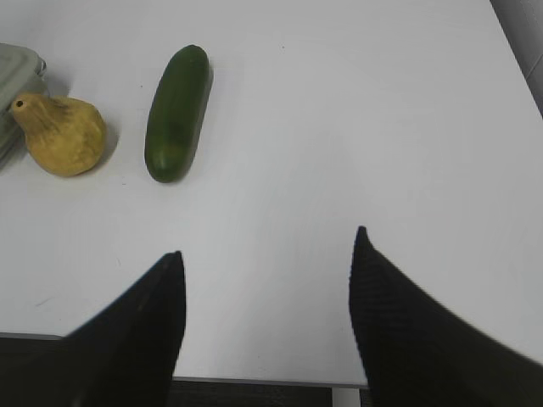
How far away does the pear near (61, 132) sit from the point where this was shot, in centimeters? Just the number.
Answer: 36.3
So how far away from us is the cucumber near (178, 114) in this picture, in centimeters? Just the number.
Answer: 40.4
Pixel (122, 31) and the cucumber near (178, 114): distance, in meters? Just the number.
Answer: 0.197
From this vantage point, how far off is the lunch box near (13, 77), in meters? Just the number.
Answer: 0.394
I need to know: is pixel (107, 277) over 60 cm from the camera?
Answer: No.
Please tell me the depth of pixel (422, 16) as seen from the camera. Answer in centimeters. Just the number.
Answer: 55.1
